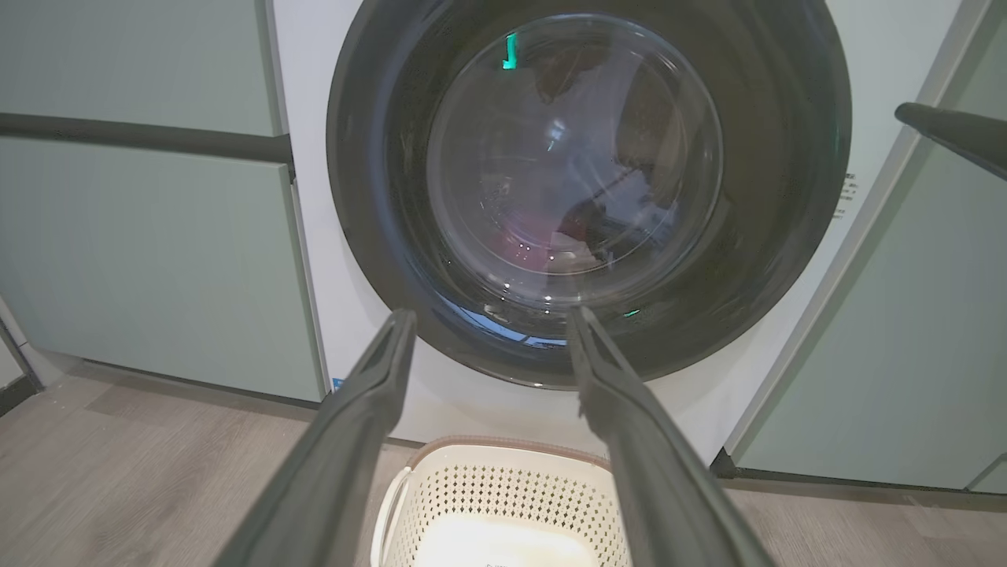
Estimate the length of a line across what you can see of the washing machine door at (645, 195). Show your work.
Physical size ≈ 48.3 cm
Opposite edges: (333, 195), (839, 195)
Size in pixels = 839 - 333 = 506 px
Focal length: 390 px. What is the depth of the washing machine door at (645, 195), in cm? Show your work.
Depth = focal length · physical size / size in pixels = 390 · 48.3 / 506 = 37.2 cm
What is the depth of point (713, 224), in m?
0.39
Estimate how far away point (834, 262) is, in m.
0.41
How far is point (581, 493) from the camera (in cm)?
52.4
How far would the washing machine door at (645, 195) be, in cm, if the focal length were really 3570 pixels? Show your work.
Depth = focal length · physical size / size in pixels = 3570 · 48.3 / 506 = 340.8 cm
